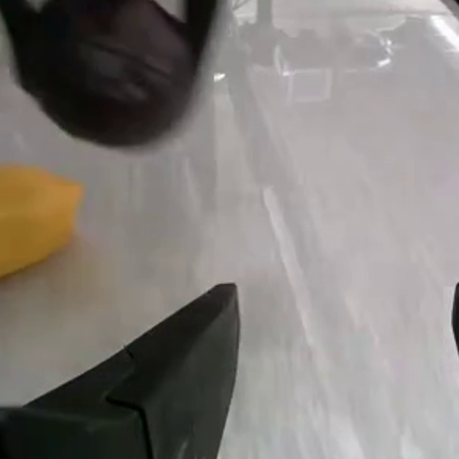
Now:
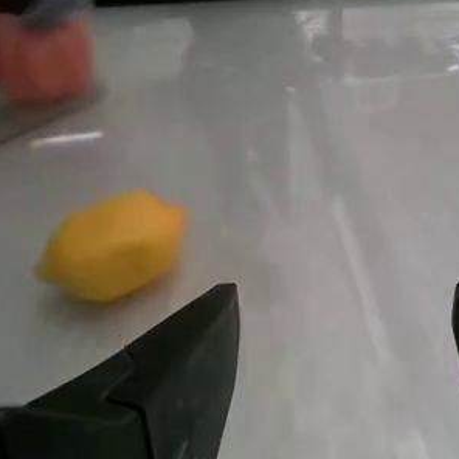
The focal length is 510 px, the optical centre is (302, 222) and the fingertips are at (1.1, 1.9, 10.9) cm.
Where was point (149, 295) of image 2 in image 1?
[32, 276]
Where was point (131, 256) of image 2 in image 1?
[17, 233]
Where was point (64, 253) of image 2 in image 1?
out of view
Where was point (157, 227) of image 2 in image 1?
[48, 202]
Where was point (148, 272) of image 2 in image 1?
[36, 250]
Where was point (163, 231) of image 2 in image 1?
[56, 207]
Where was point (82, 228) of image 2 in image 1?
out of view
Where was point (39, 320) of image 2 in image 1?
out of view
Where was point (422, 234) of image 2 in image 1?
[351, 224]
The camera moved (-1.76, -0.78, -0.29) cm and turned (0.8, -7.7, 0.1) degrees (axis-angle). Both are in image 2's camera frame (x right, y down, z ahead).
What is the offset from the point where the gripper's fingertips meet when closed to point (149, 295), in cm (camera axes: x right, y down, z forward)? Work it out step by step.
In image 1: (32, 276)
Lens distortion: small
Without the rotation = (32, 276) rotated by (-0.8, 7.7, -0.1) degrees = (114, 280)
Disparity in x = 114 - 149 = -35 px
Pixels from centre = 114 - 302 = -188 px
Depth = (focal length * move right - pixels from centre * move ahead) / disparity = (510 * (-1.76) - (-188) * (-0.29)) / (-35) = (-897.6 - 54.52) / (-35) = -952.12 / (-35) = 27.2 cm
Right of the camera = (x - centre x) * depth / focal length = (149 - 302) * 27.2 / 510 = -8.2 cm
Down from the camera = (y - centre y) * depth / focal length = (295 - 222) * 27.2 / 510 = 3.9 cm
Offset = (right, down, depth) - fingertips = (-8.2, 3.9, 27.2) - (1.1, 1.9, 10.9) = (-9.3, 2.0, 16.3) cm
Would the fingertips close on that exact spot? no
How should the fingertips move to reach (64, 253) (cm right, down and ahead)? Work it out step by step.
In image 1: out of view, so can't triangulate
Depth by eye ~ 24.1 cm
Right of the camera ~ -11.4 cm
Down from the camera ~ 1.5 cm
Offset = (right, down, depth) - fingertips = (-11.4, 1.5, 24.1) - (1.1, 1.9, 10.9) = (-12.5, -0.4, 13.2) cm
Would the fingertips close on that exact spot? no
